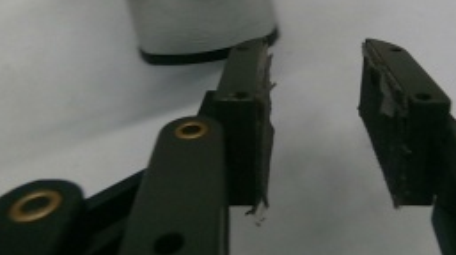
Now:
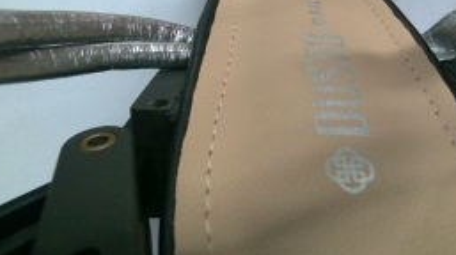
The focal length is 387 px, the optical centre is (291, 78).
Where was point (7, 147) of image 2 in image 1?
out of view
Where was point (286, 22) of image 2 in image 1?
out of view
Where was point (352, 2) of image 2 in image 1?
out of view
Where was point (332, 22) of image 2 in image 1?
out of view
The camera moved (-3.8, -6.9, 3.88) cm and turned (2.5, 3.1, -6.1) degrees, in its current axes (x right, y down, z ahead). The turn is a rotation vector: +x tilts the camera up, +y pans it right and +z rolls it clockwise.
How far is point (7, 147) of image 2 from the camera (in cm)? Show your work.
In image 1: out of view, so can't triangulate
Estimated depth ≈ 11.9 cm
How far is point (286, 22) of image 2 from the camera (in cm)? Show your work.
In image 1: out of view, so can't triangulate
Estimated depth ≈ 9.9 cm
